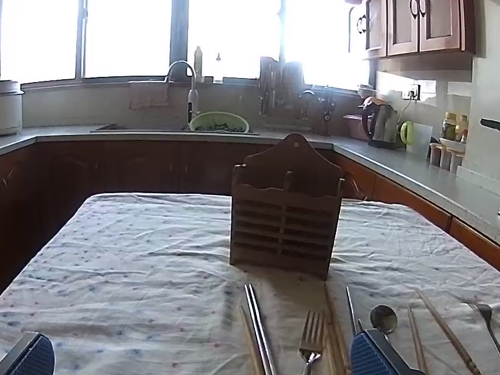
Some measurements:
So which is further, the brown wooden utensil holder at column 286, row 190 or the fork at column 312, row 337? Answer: My answer is the brown wooden utensil holder.
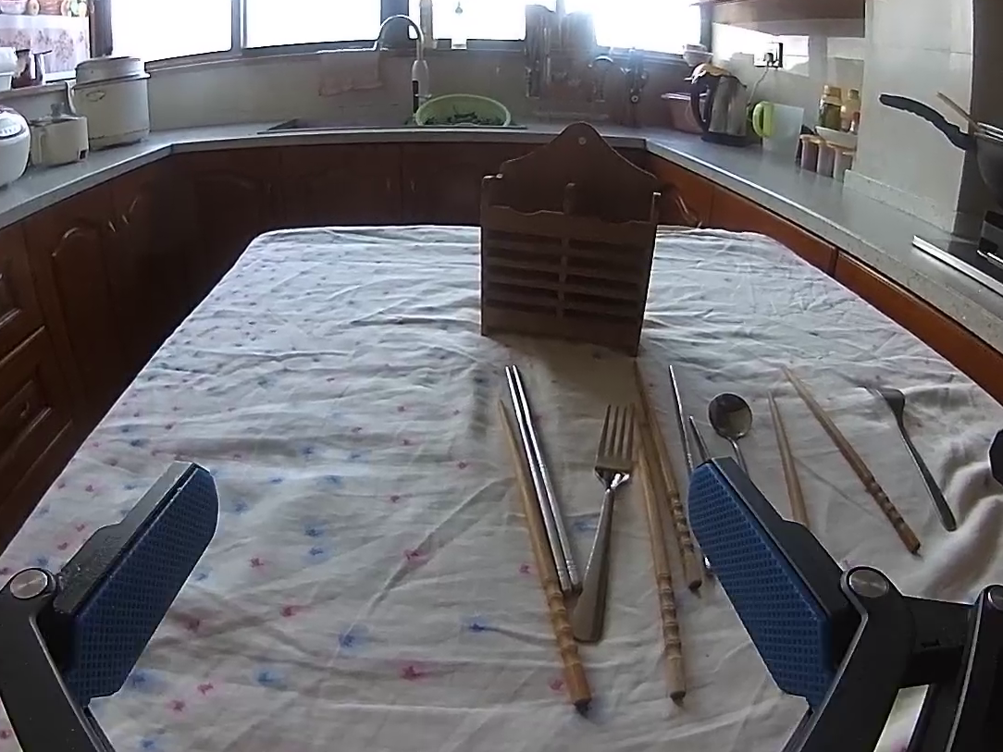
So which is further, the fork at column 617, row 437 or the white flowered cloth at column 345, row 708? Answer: My answer is the fork.
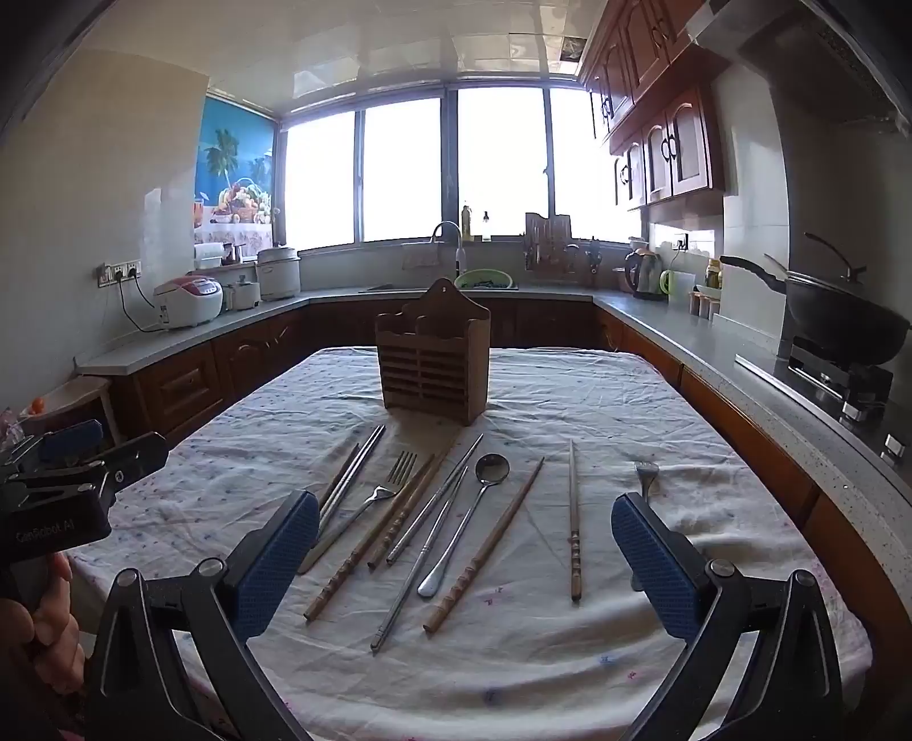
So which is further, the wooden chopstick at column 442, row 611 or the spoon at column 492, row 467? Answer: My answer is the spoon.
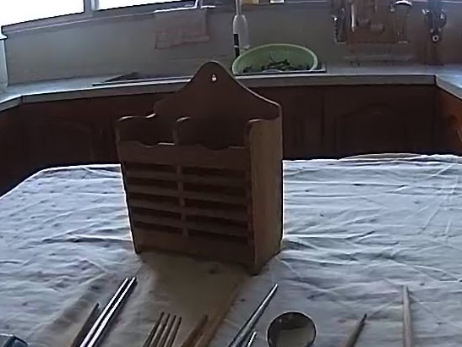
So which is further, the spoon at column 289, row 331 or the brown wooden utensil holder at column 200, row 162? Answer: My answer is the brown wooden utensil holder.
